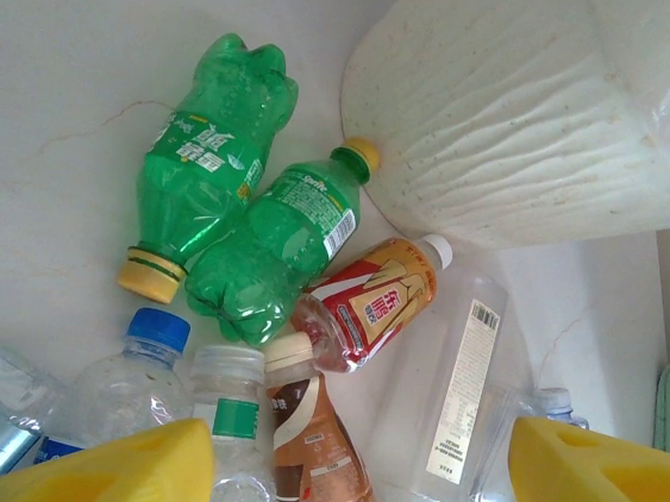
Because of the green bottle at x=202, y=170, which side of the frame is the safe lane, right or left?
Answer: Right
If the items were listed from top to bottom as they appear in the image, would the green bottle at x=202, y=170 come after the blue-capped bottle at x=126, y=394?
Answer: No
